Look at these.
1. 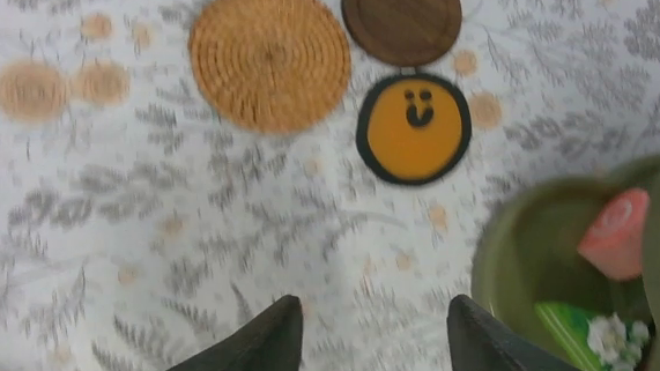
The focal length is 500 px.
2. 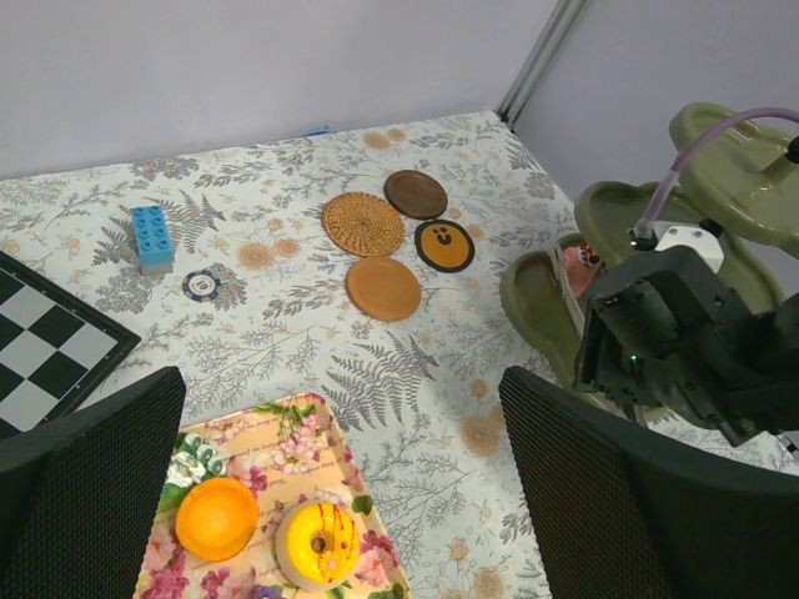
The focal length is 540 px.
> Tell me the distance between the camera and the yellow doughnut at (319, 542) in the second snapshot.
Approx. 44.8 cm.
